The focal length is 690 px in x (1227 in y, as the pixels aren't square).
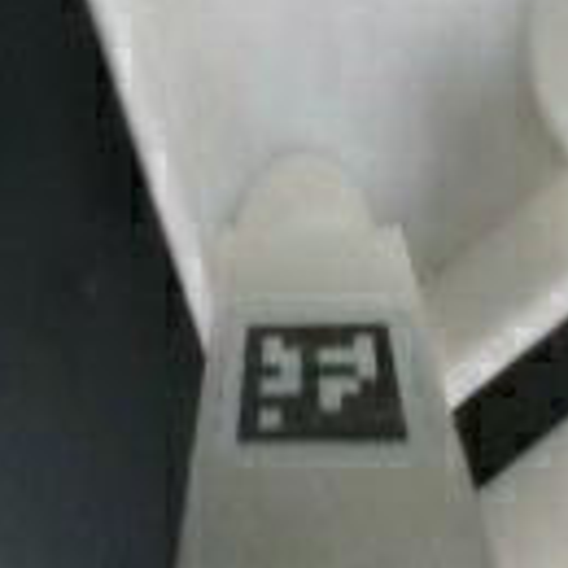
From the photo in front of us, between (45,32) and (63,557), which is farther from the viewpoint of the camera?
(63,557)

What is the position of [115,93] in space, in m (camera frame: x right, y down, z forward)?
(-0.035, -0.022, 0.142)

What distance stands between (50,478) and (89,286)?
2.9 cm

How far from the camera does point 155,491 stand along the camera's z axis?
16.0 cm

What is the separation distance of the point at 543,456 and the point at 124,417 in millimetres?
97

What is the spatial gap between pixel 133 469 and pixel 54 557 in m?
0.023

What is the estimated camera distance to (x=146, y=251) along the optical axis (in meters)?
0.149

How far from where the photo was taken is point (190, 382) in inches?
6.11

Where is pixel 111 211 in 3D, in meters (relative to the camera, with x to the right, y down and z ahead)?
(-0.037, -0.009, 0.147)

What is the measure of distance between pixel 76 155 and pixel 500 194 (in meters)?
0.090

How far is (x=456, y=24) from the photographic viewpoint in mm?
143

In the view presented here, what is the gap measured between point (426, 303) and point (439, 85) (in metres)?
0.027

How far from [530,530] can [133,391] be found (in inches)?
3.54

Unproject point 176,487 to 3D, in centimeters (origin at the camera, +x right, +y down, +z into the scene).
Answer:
(-2.5, 2.7, 16.0)

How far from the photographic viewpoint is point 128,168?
5.72 inches

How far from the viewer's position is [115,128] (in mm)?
144

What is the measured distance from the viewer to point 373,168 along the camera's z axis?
147 mm

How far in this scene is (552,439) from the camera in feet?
0.533

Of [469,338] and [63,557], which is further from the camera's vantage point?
[63,557]

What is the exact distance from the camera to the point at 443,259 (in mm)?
152
